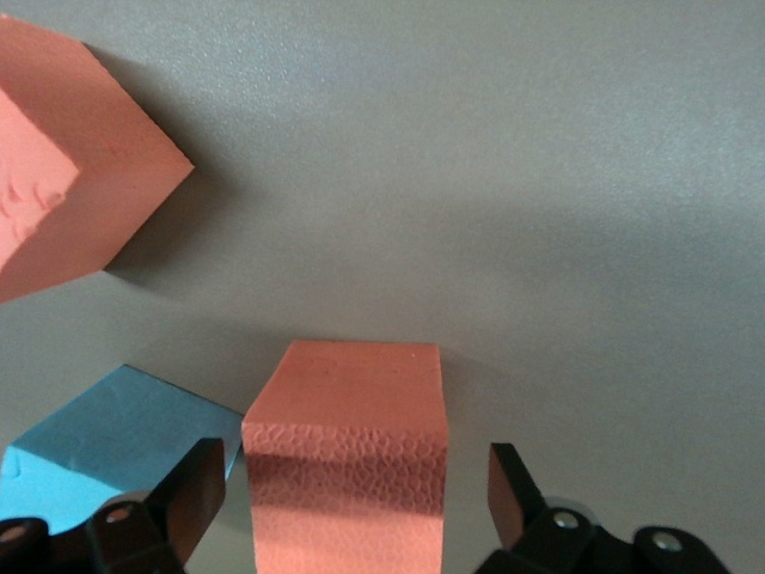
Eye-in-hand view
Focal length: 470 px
If a box is put right beside the light blue block at [112, 443] on its right-hand side in the picture, is it horizontally closer to the orange-pink block at [347, 435] than the light blue block at [112, 443] is? Yes.
To make the light blue block at [112, 443]'s bounding box enclose the orange-pink block at [347, 435] as well, do you extend it on the right or left side? Right.
